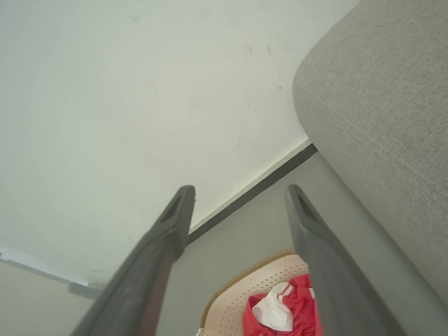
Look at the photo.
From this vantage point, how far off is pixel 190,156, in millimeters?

696

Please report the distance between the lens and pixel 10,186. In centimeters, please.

71.9

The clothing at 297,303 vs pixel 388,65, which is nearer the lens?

pixel 388,65

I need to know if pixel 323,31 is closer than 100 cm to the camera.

Yep.

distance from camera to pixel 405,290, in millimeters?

350

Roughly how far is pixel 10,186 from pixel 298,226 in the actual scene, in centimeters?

92.8

